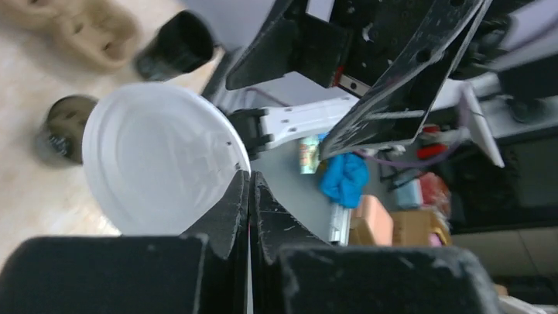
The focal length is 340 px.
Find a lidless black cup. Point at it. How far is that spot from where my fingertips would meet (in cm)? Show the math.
Where the fingertips would meet: at (249, 178), depth: about 14.9 cm
Lidless black cup: at (179, 51), depth: about 51.5 cm
Forward = object depth - fingertip depth = 51.5 - 14.9 = 36.6 cm
Right of the fingertips: about -10.8 cm
Down from the fingertips: about -14.8 cm
Straight-line distance = sqrt(forward^2 + right^2 + down^2) = sqrt(36.6^2 + (-10.8)^2 + (-14.8)^2) = 40.9 cm
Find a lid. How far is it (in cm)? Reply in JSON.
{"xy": [165, 154], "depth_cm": 16.5}
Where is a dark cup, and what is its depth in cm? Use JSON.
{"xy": [59, 135], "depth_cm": 38.4}
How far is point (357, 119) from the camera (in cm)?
19.6
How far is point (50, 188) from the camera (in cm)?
44.5
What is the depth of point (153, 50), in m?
0.545
